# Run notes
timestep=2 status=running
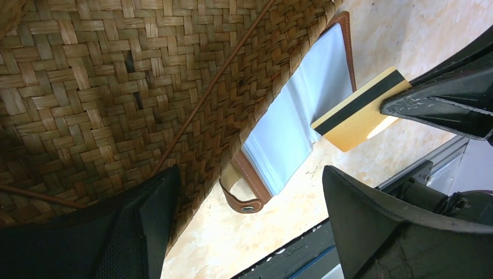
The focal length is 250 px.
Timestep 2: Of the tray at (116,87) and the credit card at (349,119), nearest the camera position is the tray.
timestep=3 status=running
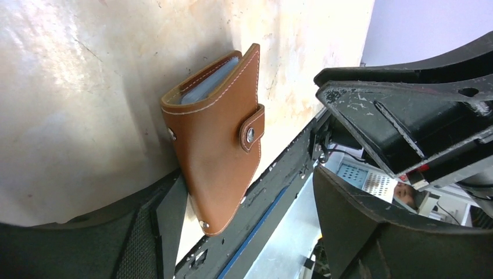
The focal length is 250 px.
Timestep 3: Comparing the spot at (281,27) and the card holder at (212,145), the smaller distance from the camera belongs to the card holder at (212,145).
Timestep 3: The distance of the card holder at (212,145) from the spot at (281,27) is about 13.3 cm.
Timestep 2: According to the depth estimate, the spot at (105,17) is 12.8 cm from the camera.
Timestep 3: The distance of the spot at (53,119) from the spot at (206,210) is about 9.2 cm.
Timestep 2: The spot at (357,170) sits 34.8 cm from the camera.
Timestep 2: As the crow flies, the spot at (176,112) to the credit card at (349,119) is 15.3 cm.
